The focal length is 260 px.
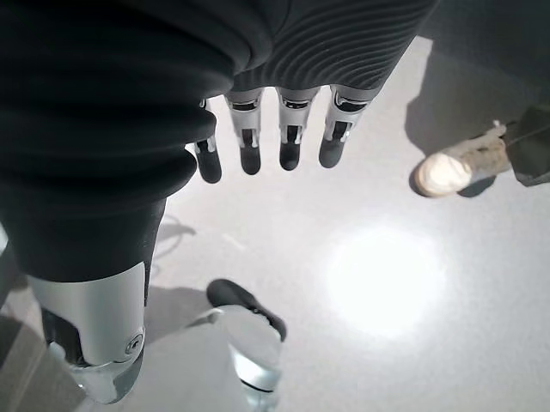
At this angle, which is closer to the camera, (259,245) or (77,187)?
(77,187)

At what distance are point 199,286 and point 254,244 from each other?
154mm

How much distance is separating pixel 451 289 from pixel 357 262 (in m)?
0.198

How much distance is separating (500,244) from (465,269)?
3.74 inches

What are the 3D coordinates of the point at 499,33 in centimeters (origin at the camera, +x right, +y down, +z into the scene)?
(59.4, -45.6, 67.2)

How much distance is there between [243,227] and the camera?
0.611m

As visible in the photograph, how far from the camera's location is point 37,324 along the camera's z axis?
1.892ft

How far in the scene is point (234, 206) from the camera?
2.043 feet

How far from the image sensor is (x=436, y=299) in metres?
0.549

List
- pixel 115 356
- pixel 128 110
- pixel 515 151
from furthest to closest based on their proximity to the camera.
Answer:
pixel 515 151
pixel 115 356
pixel 128 110

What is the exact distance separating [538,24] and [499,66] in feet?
0.614

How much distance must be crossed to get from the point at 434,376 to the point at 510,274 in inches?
10.41

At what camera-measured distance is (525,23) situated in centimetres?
67.4

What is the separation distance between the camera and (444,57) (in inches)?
26.21

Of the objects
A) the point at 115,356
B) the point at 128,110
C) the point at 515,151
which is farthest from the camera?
the point at 515,151

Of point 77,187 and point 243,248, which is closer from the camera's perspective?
point 77,187

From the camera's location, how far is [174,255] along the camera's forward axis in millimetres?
608

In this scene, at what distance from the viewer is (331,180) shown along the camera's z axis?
61.8 centimetres

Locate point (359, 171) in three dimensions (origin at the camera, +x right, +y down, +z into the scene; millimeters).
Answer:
(207, -86, 618)

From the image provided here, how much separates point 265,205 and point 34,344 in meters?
0.590

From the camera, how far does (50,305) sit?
0.051 metres

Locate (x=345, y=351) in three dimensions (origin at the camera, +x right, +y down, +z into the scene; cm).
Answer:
(15.2, 29.6, 54.3)

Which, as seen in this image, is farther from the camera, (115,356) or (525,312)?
(525,312)
